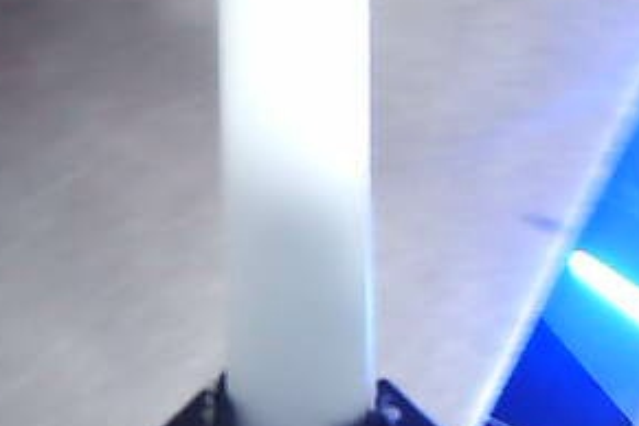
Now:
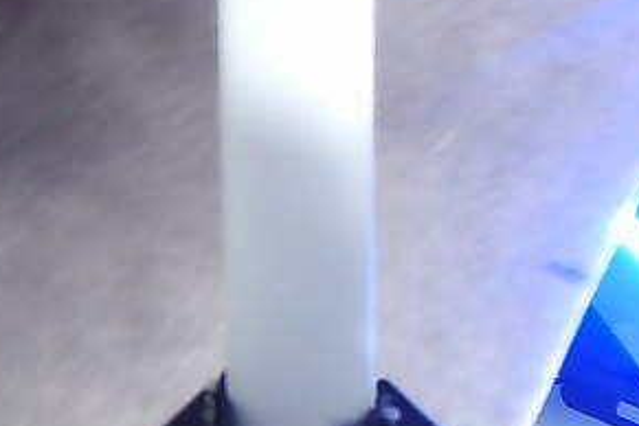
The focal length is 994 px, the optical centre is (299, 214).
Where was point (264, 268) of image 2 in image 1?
moved
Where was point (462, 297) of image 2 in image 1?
[454, 239]
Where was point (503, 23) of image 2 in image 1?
[499, 6]
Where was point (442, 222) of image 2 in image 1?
[440, 172]
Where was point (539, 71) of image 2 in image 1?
[526, 48]
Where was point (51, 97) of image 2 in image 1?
[120, 43]
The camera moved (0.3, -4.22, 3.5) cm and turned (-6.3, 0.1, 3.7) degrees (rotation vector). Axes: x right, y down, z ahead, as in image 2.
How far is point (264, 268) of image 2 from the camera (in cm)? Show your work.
Match in image 1: it moved, so can't triangulate
Estimated depth ≈ 10.3 cm
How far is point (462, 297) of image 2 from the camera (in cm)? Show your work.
Match in image 1: (454, 239)
Lens distortion: small
With the camera's turn undone = (454, 239) rotated by (6.3, -0.1, -3.7) degrees = (451, 120)
Parallax in y = 120 - 297 = -177 px
Pixels from centre = 120 - 214 = -94 px
Depth = (focal length * move down - pixels from centre * move ahead) / parallax = (994 * (-4.22) - (-94) * 3.5) / (-177) = (-4194.68 - (-329)) / (-177) = -3865.68 / (-177) = 21.8 cm
